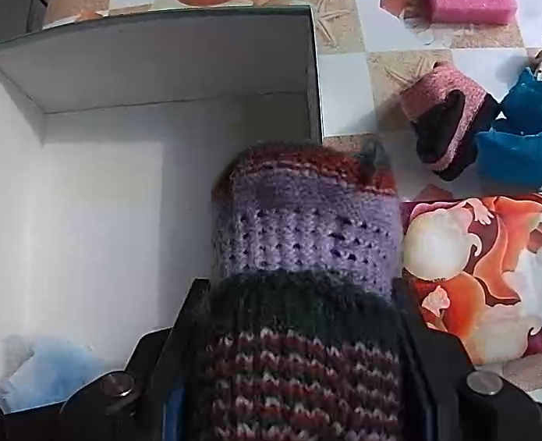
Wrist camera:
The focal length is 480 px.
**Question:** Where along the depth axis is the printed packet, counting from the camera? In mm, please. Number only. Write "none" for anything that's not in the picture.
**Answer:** 229

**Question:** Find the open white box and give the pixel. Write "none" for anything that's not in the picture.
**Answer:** column 91, row 186

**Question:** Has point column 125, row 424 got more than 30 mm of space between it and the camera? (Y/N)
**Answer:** Y.

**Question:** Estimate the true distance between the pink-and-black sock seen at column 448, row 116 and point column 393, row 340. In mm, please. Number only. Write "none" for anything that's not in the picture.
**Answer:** 215

